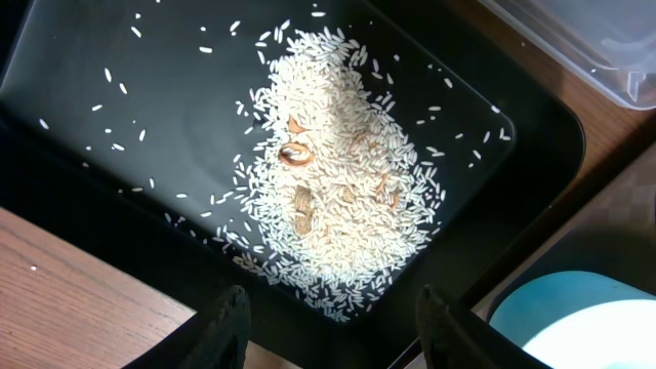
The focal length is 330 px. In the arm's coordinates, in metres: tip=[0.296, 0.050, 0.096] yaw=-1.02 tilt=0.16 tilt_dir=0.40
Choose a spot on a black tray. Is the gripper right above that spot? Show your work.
Black tray: pixel (65, 198)
Where the gripper would land: (325, 192)
Gap right in the picture: about -0.138 m
Gap up in the picture: about 0.000 m
Picture right, in the arm's axes = (cos(yaw), sin(yaw)) = (cos(-1.02), sin(-1.02)) = (0.523, -0.852)
Picture up, in the arm's axes = (-sin(yaw), cos(yaw)) = (0.852, 0.523)
Move = gap right * picture right + gap up * picture up = -0.138 * (0.523, -0.852) + 0.000 * (0.852, 0.523) = (-0.072, 0.118) m
New position = tip + move = (0.296, 0.050) + (-0.072, 0.118) = (0.224, 0.168) m
Length of the move = sqrt((-0.072)^2 + 0.118^2) = 0.138 m
Lined up (within 0.02 m)? 0.138 >= 0.02, so no
